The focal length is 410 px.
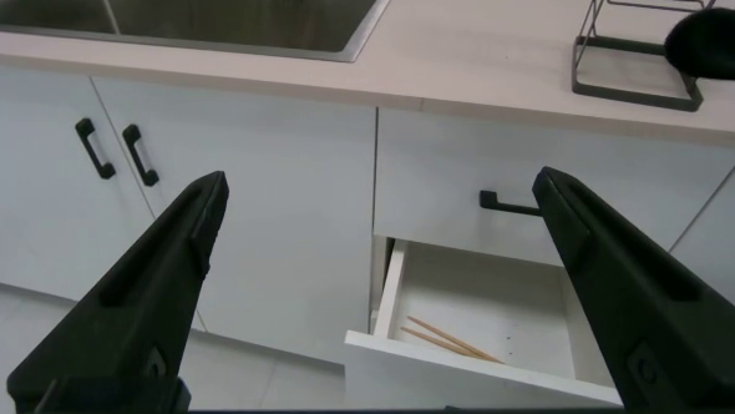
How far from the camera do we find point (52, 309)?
1.075 meters

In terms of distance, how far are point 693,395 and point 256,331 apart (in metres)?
0.894

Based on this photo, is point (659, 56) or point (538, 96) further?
point (659, 56)

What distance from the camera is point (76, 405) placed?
63 millimetres

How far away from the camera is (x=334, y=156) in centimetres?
52.9

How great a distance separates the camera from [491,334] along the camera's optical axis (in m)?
0.695

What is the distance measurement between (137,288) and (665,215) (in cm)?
57.4

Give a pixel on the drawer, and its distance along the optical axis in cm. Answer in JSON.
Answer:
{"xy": [389, 291], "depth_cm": 58.8}

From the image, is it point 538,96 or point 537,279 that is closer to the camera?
point 538,96

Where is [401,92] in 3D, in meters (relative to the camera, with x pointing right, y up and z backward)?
(0.036, 0.124, -0.442)

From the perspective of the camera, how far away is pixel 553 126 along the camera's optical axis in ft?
1.393

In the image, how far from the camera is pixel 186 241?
97mm

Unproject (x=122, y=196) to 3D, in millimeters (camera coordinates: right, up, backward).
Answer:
(-419, 18, -675)

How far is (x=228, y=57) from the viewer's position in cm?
50.9

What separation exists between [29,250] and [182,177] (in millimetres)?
552

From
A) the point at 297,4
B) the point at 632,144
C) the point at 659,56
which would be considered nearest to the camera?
the point at 632,144

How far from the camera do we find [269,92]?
1.535 feet

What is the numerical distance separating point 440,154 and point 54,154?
620 mm
